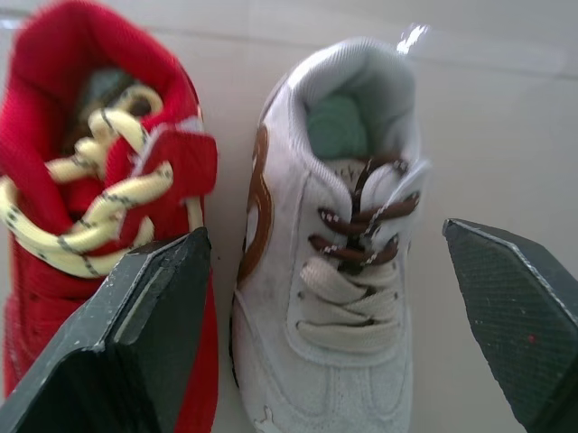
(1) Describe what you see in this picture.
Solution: Two lace-up shoes, one red and one white, stand side by side on a pale, smooth surface. The dark fingers of a gripper come in from the lower left and the right, on either side of the white shoe.
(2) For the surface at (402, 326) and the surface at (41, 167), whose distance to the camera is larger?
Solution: the surface at (402, 326)
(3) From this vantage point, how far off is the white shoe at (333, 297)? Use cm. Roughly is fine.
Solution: 12 cm
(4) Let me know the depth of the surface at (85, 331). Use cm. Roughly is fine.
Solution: 6 cm
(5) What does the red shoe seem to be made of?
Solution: It seems to be made of soft fabric.
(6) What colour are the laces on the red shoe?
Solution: Pale yellow with dark flecks
